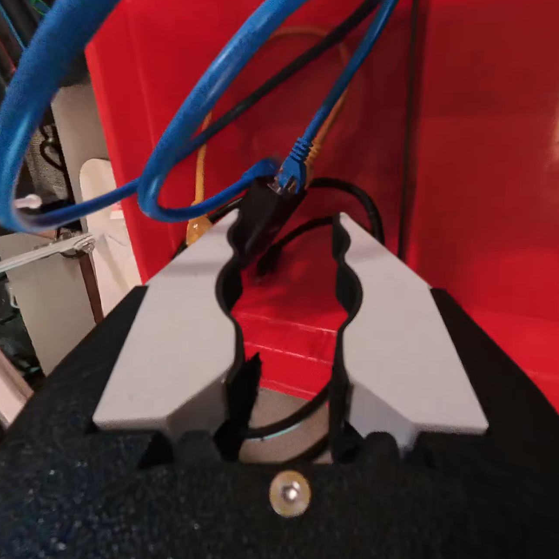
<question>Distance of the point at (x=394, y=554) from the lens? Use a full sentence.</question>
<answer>From where the picture was taken, the point at (x=394, y=554) is about 1.8 in away.</answer>
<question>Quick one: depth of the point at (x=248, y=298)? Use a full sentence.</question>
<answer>Judging by eye, the point at (x=248, y=298) is 11.2 in from the camera.</answer>
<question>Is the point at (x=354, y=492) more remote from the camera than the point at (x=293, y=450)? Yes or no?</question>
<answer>no</answer>
